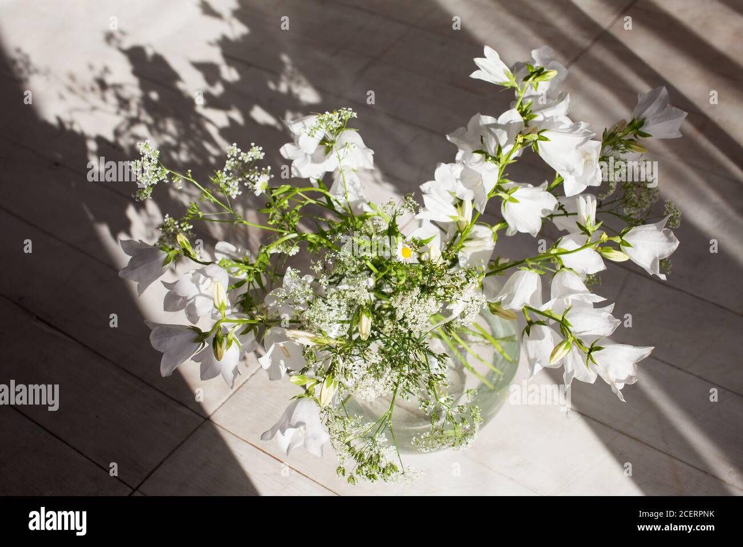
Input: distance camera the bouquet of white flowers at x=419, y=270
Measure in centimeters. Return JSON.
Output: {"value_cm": 68.3}
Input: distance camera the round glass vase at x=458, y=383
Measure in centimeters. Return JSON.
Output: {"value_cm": 89.7}
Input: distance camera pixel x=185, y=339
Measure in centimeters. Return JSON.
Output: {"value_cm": 67.5}
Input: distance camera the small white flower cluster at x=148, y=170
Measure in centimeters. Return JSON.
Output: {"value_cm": 75.0}
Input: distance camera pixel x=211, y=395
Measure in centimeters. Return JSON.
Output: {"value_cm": 102.1}
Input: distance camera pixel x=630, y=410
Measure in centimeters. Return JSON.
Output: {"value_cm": 98.0}
